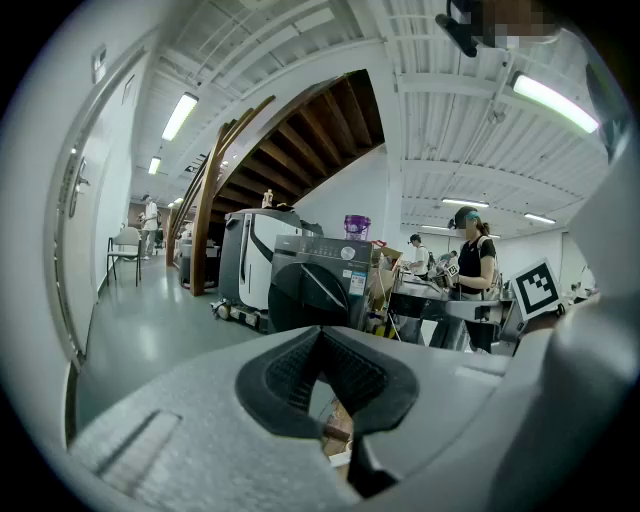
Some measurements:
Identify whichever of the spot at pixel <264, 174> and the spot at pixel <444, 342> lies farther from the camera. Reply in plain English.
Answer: Probably the spot at pixel <264, 174>.
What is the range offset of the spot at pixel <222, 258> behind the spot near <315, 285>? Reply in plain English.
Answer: It's 0.56 meters farther away.
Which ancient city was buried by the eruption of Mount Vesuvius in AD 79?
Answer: Pompeii was buried by the eruption of Mount Vesuvius in AD 79.
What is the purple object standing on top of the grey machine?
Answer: A purple tub or bucket
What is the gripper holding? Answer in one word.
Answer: Nothing
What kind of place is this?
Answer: A large indoor workshop or lab
